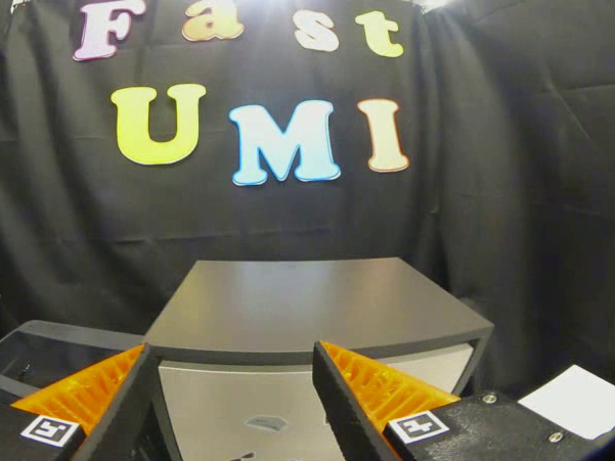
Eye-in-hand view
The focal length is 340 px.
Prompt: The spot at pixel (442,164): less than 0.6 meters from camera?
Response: No

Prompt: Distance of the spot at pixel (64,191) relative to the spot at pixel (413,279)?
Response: 102 centimeters

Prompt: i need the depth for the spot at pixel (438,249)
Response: 115 centimeters

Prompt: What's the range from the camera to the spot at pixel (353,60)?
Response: 107 centimeters

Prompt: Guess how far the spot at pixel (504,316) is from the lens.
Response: 89 centimeters

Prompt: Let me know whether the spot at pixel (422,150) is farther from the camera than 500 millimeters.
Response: Yes

